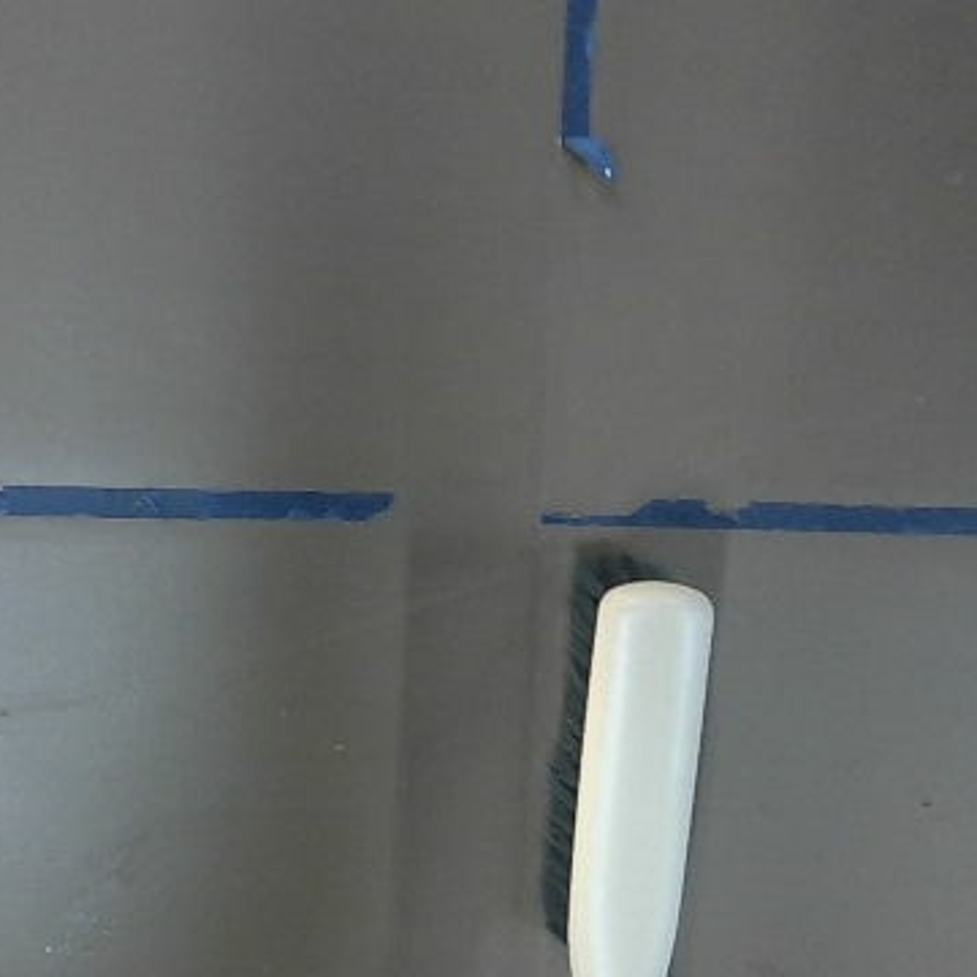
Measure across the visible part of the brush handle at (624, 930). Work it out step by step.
Real span ≈ 3.6 cm
Edge pixels: (569, 925), (675, 936)
Span in the image = sqrt((675 - 569)^2 + (936 - 925)^2) = 107 px
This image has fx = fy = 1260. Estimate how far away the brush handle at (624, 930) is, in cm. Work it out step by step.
Distance from the camera = focal length * real span / span in the image = 1260 * 3.6 / 107 = 42.4 cm
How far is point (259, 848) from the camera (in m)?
0.455
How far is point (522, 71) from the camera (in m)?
0.411
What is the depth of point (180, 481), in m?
0.425
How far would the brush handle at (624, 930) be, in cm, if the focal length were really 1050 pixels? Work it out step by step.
Distance from the camera = focal length * real span / span in the image = 1050 * 3.6 / 107 = 35.3 cm
